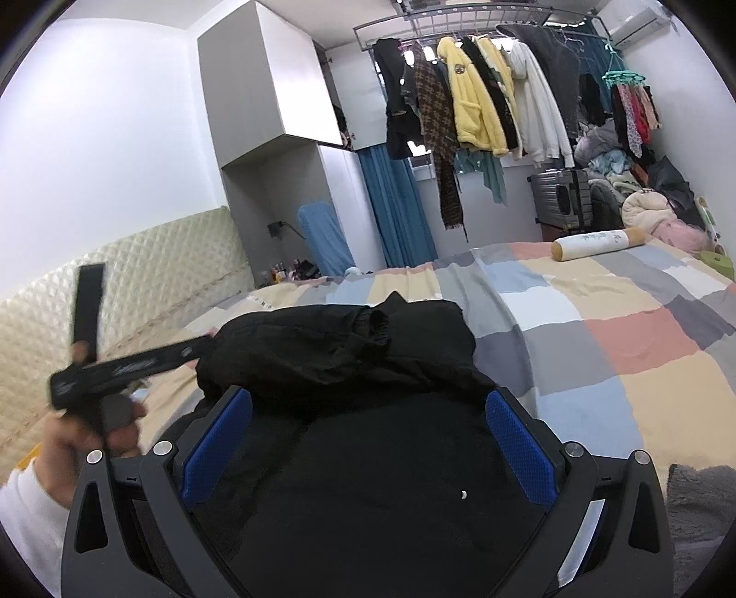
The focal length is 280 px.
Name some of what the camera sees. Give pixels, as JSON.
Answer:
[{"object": "clothes rail", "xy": [481, 30]}]

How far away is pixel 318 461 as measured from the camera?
0.278 meters

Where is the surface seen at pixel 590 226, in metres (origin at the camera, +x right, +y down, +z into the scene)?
(1.502, -0.531, 1.386)

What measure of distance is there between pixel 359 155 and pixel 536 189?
1.438 metres

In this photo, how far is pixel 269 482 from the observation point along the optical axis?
254 mm

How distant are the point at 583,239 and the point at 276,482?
37.97 inches

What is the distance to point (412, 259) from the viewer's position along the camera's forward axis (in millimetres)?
2297

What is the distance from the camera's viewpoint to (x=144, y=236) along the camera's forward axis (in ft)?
2.714

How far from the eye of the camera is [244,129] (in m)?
1.131

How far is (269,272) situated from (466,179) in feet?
5.472

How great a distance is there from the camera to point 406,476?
23.9 cm

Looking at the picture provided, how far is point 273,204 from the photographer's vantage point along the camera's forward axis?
1642 mm

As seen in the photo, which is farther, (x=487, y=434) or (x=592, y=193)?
(x=592, y=193)

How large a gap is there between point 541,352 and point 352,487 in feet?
1.149

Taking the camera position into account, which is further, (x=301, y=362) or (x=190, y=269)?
(x=190, y=269)

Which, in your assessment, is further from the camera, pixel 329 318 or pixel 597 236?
pixel 597 236

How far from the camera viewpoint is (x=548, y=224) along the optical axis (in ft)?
5.719

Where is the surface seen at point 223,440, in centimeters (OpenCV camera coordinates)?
(-5.1, 4.9, 8.4)
